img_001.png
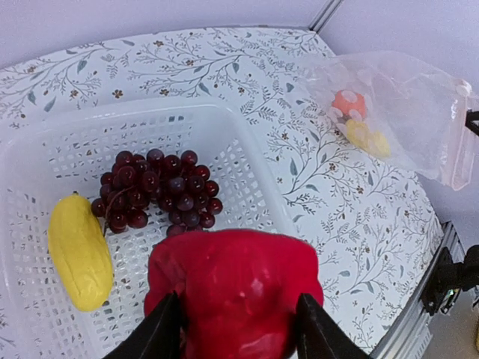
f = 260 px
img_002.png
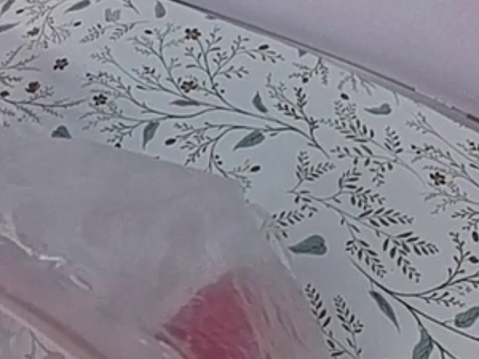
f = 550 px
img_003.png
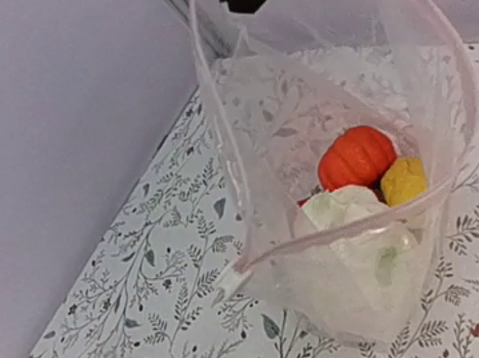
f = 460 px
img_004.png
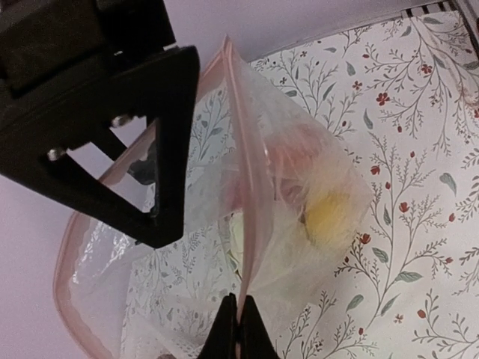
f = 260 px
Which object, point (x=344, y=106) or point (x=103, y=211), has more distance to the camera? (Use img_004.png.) Point (x=344, y=106) is deeper.
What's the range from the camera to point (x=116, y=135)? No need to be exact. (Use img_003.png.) The depth is 712 millimetres.
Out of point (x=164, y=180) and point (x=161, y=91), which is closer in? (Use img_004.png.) Should be point (x=161, y=91).
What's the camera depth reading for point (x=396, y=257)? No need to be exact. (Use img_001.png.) Approximately 424 millimetres.
